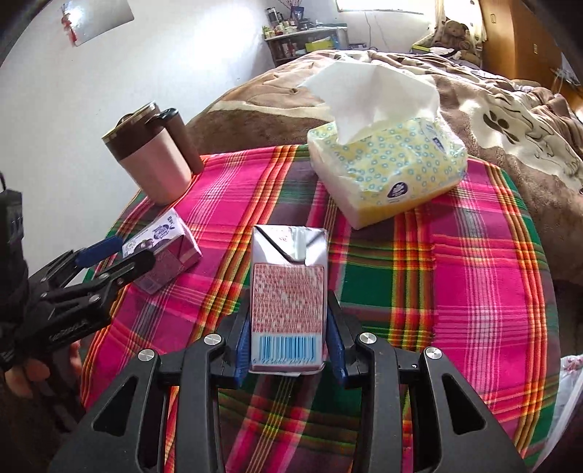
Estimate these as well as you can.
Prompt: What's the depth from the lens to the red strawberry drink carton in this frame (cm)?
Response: Roughly 9.5 centimeters

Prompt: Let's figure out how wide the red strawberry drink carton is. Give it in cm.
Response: Roughly 3.3 centimeters

